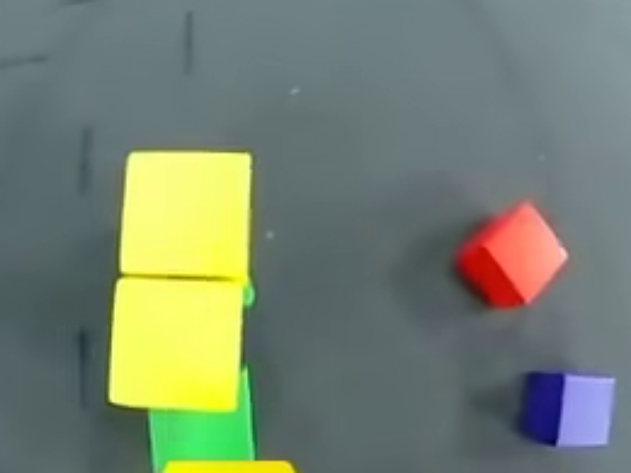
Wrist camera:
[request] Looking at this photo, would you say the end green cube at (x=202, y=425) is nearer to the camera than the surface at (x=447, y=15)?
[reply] yes
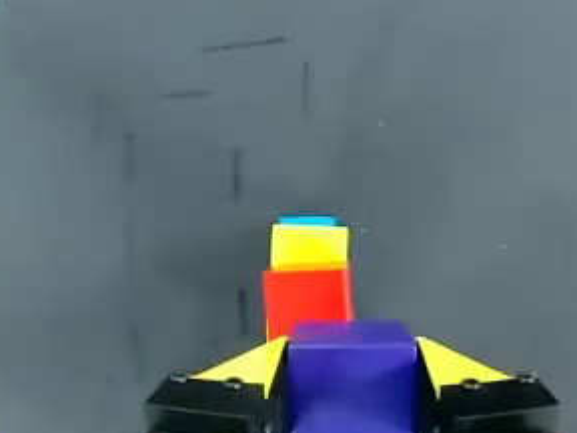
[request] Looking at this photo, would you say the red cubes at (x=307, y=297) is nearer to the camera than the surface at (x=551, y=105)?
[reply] yes
